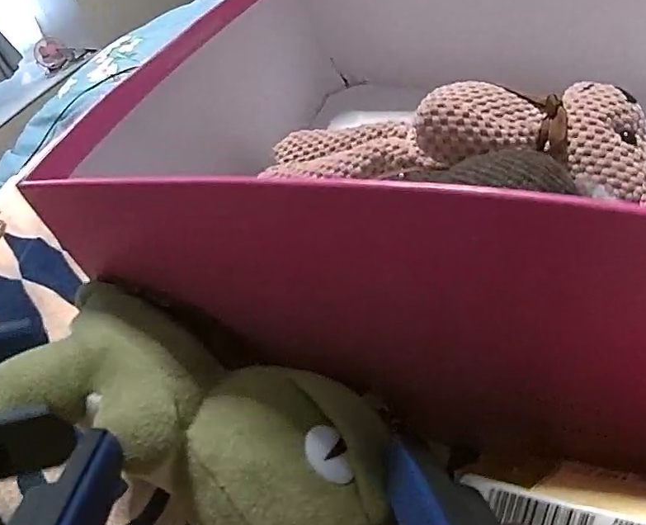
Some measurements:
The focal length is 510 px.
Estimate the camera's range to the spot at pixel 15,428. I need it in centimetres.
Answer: About 10.4 centimetres
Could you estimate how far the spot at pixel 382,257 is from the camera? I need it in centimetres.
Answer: About 10.2 centimetres
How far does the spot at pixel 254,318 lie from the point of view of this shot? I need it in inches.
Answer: About 5.7 inches
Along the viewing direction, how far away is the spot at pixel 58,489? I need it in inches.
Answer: About 3.2 inches
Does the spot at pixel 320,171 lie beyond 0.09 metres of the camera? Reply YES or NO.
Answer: YES
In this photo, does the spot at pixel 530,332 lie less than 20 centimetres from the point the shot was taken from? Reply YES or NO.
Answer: YES
